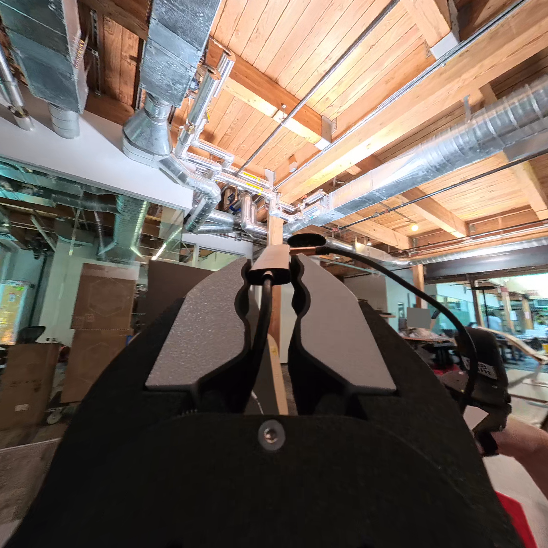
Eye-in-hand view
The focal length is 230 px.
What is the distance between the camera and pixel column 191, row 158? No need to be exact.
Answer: 2.58 meters.
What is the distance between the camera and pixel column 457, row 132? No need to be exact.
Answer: 2.00 meters.
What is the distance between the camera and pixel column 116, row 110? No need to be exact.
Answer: 2.58 meters.
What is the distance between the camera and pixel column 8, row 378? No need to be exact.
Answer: 2.21 meters.
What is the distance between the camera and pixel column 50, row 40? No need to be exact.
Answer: 1.44 meters.
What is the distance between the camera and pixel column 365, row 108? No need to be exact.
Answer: 2.42 meters.
